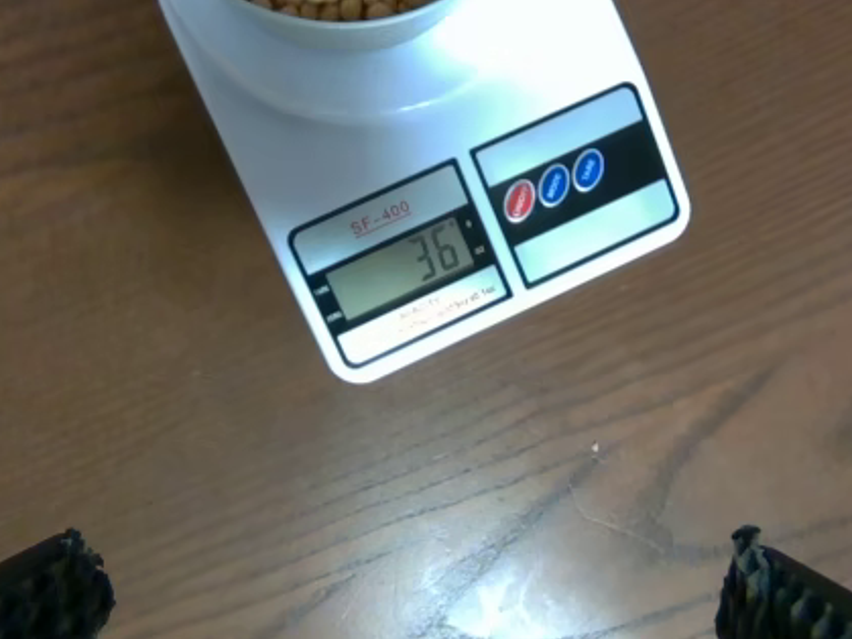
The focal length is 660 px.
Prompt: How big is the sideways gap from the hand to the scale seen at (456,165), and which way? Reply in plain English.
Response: My estimate is 0.5 inches to the right.

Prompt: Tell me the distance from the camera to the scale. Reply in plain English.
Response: The depth is 9.4 inches.

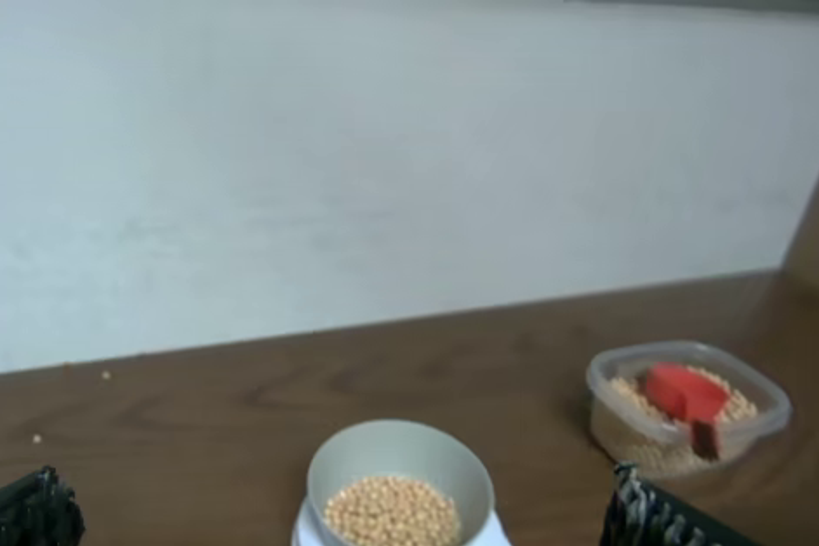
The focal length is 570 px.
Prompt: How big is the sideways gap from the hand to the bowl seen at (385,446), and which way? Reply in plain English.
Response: My estimate is 1.1 inches to the right.

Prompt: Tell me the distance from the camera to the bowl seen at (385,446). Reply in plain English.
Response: The depth is 16.3 inches.

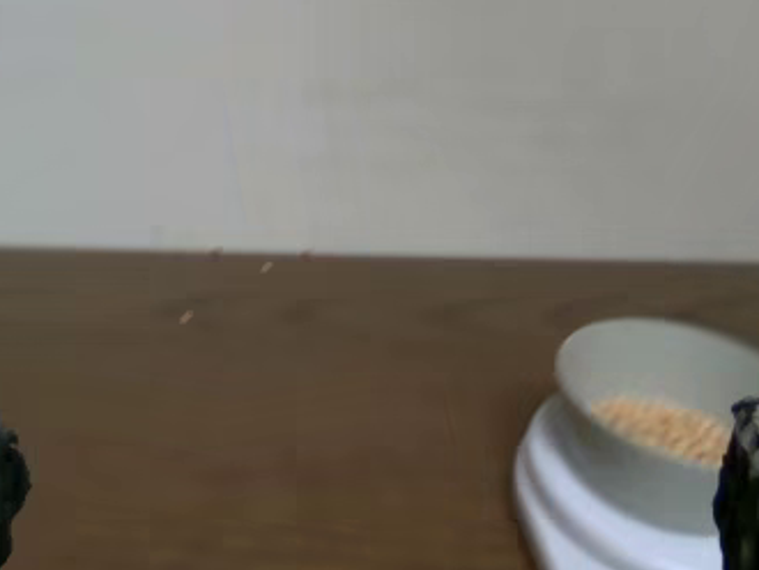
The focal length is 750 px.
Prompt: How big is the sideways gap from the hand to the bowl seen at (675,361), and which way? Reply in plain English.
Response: My estimate is 6.2 inches to the right.

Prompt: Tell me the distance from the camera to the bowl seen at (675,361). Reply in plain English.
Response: The depth is 15.6 inches.

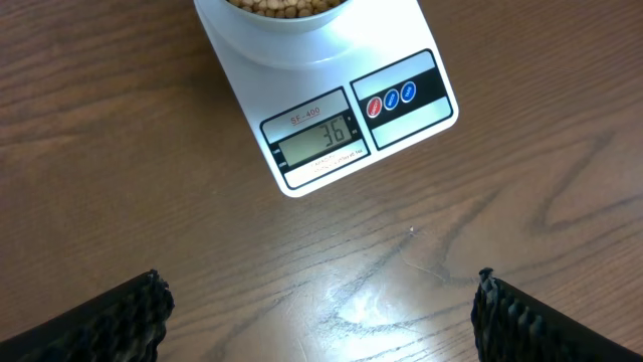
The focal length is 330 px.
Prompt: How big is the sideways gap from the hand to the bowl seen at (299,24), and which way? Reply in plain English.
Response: My estimate is 0.5 inches to the left.

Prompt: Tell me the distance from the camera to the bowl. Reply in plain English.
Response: The depth is 7.2 inches.

